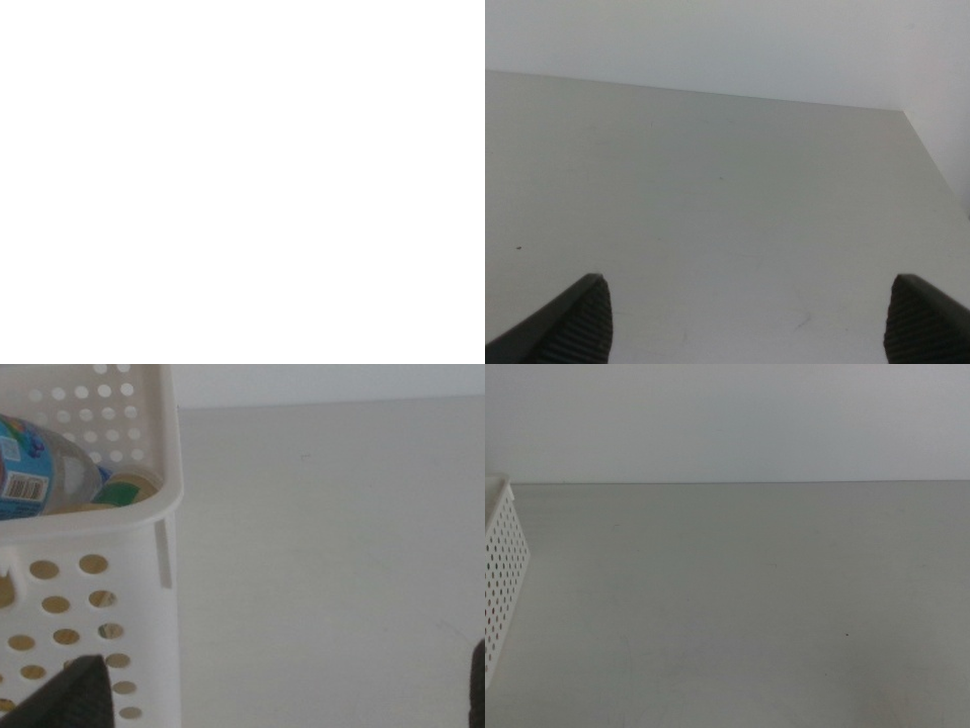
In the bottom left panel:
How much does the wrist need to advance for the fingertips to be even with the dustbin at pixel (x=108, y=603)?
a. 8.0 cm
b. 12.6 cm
a
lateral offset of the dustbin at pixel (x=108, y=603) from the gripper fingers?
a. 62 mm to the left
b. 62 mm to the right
a
